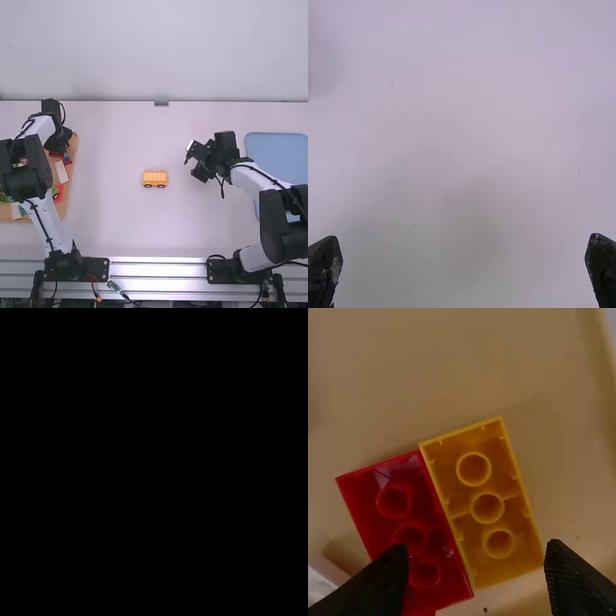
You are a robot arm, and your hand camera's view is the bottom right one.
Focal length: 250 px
Before approaching the red plastic block at (409, 513), the arm must first move 27 millimeters to the left and 13 millimeters up.
To line the gripper up with the yellow plastic block at (505, 566) in its own frame, it must move 11 millimeters down.
Measured along the approach axis, the fingertips are short of the red plastic block at (409, 513) by 9 millimeters.
To grasp the yellow plastic block at (505, 566), the jaws have to slide right.
